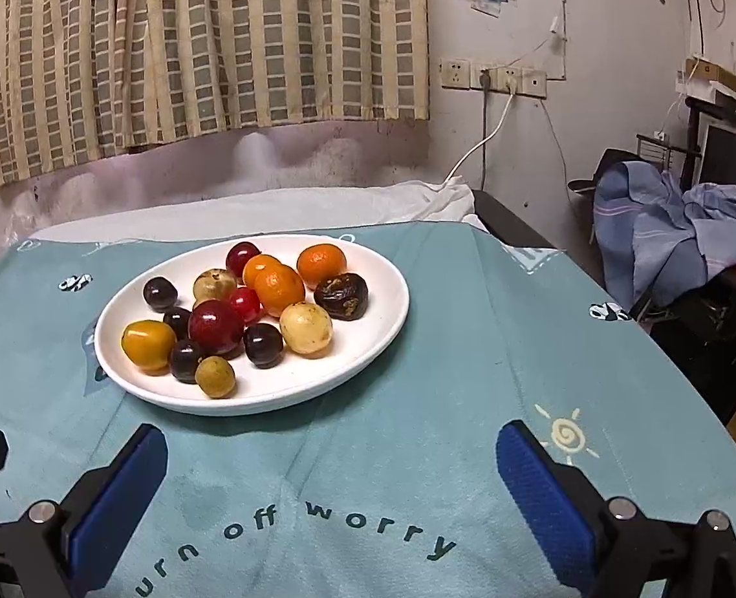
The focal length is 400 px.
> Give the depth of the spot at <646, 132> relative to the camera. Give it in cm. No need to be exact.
Approximately 105 cm
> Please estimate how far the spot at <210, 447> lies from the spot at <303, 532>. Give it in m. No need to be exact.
Approximately 0.08 m
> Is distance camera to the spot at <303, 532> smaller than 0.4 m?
Yes
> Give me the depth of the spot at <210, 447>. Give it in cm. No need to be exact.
Approximately 21 cm
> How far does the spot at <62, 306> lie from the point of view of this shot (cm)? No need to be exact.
Approximately 35 cm
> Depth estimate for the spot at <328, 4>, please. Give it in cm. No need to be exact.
Approximately 80 cm
